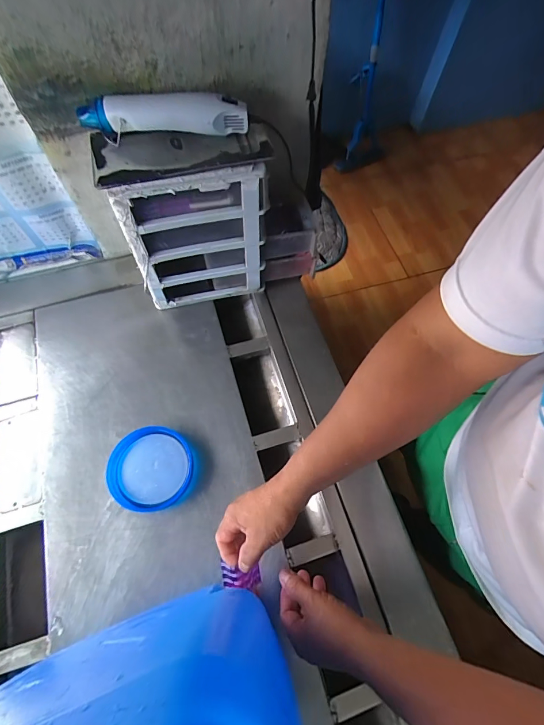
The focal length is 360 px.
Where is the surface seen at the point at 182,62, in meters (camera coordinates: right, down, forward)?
(-0.120, -0.405, 0.481)

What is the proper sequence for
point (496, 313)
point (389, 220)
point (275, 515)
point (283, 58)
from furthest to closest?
point (389, 220) → point (283, 58) → point (275, 515) → point (496, 313)

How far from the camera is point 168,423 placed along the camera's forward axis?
0.59 meters

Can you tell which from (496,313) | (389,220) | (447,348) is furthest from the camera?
(389,220)

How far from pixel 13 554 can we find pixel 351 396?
0.55 m

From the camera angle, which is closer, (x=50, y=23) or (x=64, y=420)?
(x=50, y=23)

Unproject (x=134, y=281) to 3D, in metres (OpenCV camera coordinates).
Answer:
(-0.273, -0.160, 0.706)

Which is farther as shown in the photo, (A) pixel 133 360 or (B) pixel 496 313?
(A) pixel 133 360

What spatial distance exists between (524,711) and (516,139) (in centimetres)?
185.2

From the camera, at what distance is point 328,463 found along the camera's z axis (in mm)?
368

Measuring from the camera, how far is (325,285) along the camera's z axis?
138.8cm

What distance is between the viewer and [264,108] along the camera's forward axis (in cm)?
57.1

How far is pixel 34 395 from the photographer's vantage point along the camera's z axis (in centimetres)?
59.7

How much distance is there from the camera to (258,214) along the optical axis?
0.54m

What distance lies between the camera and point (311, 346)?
2.182 feet

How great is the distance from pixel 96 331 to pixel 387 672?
633mm

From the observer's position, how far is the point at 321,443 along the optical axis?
0.37m

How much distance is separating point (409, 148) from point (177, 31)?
4.629 feet

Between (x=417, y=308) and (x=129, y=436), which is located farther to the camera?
(x=129, y=436)

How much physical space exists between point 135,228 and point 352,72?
1.23 meters

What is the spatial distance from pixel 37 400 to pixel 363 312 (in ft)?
3.52

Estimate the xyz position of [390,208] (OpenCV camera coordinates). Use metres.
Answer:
(0.497, -0.644, 1.495)

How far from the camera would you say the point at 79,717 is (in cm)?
17.4
